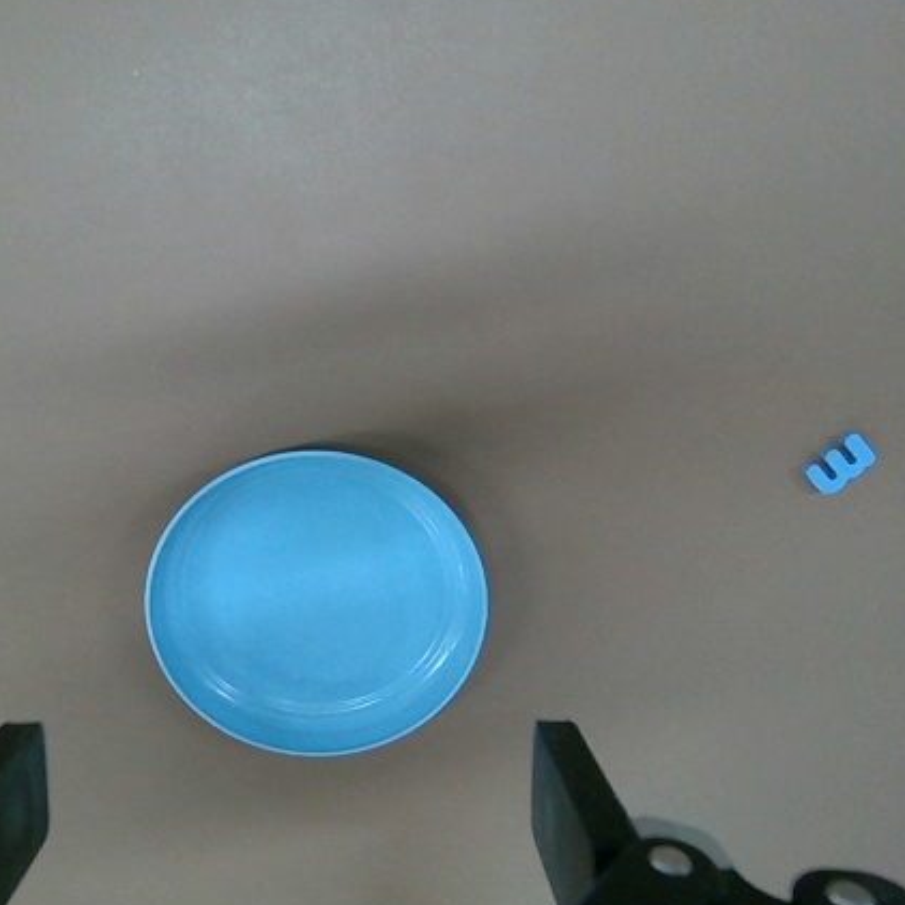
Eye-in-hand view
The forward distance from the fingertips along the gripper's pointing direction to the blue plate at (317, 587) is 12.9 in.
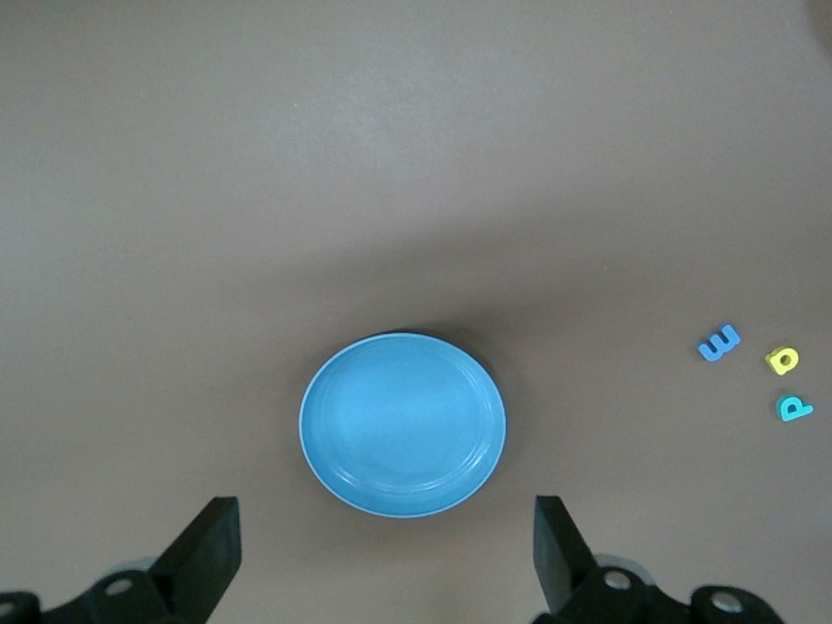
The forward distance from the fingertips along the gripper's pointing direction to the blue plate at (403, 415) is 13.0 in.
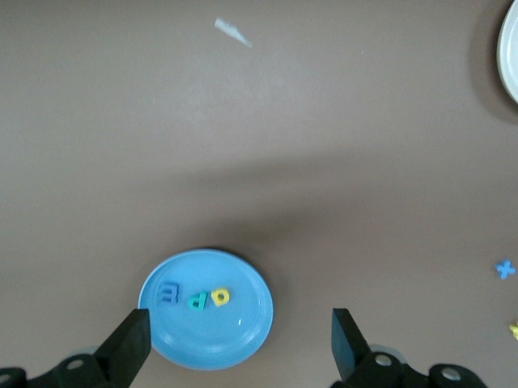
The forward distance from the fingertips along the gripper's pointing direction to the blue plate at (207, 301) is 11.9 in.
